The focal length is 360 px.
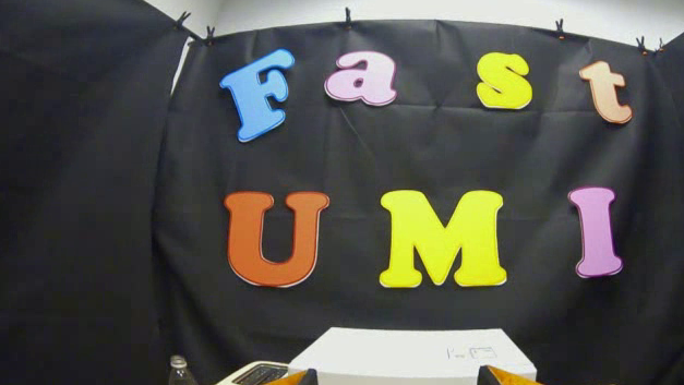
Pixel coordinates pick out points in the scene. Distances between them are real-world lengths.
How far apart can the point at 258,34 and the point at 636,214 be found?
1449mm

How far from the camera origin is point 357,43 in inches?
42.72

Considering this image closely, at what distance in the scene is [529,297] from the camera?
761mm

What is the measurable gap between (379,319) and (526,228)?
0.478m

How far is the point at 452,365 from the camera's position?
0.467 m

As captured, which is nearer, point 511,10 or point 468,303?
point 468,303

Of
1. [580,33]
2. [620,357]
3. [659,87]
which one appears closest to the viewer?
[620,357]

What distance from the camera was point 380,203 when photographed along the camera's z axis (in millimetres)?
923

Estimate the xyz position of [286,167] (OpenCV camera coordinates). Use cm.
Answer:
(-16.1, -8.2, 98.9)

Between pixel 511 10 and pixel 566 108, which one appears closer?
pixel 566 108

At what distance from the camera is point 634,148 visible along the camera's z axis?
785 mm

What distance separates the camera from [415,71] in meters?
1.022

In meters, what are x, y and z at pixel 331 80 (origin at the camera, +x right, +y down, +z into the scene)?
(-0.045, -0.399, 1.045)

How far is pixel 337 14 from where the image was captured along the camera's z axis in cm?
115.7

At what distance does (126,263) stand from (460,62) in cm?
120.7

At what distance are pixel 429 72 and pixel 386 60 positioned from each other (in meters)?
0.145

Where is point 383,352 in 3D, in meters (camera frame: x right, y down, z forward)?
(0.065, 0.324, 0.559)

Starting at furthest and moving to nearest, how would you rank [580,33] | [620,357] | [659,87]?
[580,33], [659,87], [620,357]

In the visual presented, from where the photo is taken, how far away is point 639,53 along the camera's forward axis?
2.891ft

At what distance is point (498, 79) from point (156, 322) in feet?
4.385

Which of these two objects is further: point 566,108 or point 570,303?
point 566,108

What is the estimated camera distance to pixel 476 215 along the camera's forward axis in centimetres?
87.0

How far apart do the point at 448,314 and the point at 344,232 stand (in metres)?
0.366
